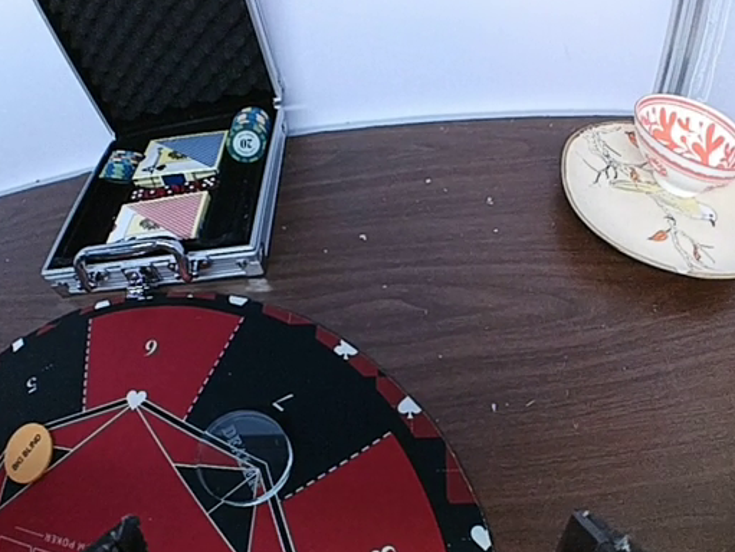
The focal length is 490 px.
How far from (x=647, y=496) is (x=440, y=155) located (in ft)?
1.111

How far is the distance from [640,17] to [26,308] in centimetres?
68.5

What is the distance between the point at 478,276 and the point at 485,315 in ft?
0.115

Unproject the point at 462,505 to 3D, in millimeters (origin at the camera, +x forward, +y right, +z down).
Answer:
(248, 54, 127)

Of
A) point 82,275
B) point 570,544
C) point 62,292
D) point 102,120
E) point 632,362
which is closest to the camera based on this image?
point 570,544

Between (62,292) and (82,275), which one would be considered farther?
(62,292)

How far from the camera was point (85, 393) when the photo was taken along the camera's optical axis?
0.316 meters

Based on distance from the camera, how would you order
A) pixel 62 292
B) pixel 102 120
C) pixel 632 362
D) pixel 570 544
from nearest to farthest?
1. pixel 570 544
2. pixel 632 362
3. pixel 62 292
4. pixel 102 120

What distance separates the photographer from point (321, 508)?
10.02 inches

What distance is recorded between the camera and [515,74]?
474 millimetres

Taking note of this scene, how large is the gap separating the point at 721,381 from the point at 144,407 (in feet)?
1.322

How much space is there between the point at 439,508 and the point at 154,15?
0.457 meters

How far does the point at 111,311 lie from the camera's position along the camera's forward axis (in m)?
0.365

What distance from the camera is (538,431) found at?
10.72 inches

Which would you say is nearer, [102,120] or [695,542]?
[695,542]

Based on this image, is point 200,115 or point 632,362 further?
point 200,115

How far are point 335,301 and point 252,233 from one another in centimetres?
8.2

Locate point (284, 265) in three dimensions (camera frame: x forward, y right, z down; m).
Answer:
(0.380, -0.065, -0.009)

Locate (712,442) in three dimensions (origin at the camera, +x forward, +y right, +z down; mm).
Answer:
(248, 224, 104)

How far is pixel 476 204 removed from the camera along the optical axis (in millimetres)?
404

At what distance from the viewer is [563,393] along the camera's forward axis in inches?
11.30

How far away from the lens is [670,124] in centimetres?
38.9

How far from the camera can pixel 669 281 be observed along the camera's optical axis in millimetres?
332
